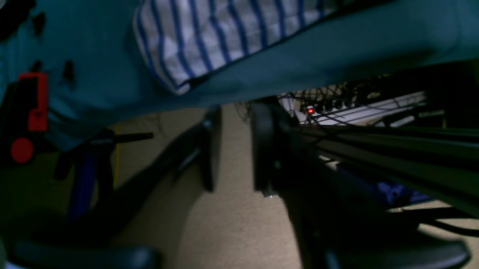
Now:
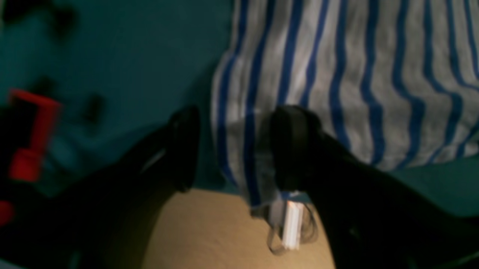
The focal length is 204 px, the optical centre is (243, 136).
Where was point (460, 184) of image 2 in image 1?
[317, 44]
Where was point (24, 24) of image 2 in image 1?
[15, 32]
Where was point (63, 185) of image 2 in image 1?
[65, 130]
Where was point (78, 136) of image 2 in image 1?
[65, 91]
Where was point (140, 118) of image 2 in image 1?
[100, 68]
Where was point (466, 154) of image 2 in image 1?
[308, 19]
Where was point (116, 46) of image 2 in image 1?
[74, 27]
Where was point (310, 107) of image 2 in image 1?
[197, 22]
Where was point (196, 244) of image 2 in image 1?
[220, 235]
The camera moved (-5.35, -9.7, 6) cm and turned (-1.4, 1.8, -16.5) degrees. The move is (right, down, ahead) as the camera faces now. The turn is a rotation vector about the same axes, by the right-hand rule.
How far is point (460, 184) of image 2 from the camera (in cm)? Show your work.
Match in image 1: (317, 44)
Lens distortion: small
Corrected for the turn = (317, 44) rotated by (1.4, -1.8, 16.5) degrees = (334, 63)
Shift in x = 334 - 460 = -126 px
Pixels from centre = 334 - 243 = 91 px
Depth = (focal length × move right - pixels from centre × move ahead) / shift = (204 × (-5.35) - 91 × 6) / (-126) = (-1091.4 - 546) / (-126) = -1637.4 / (-126) = 13.0 cm
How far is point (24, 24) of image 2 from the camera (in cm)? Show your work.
Match in image 1: (15, 32)
Lens distortion: too large to triangulate
Depth ≈ 12.6 cm
